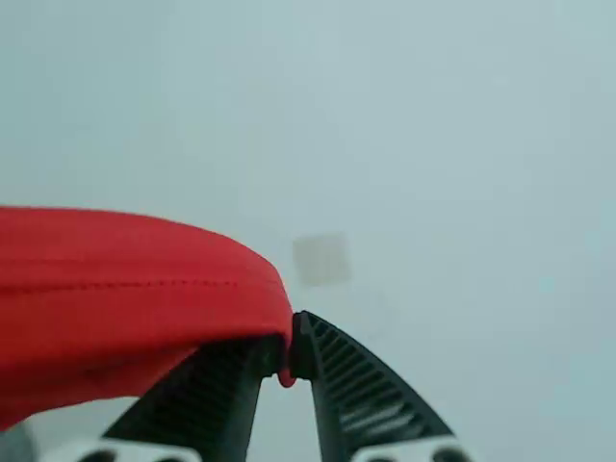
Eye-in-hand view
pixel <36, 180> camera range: 47.6 cm
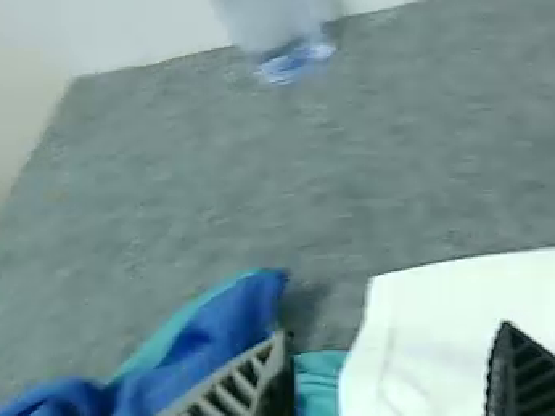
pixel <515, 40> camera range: 46.5 cm
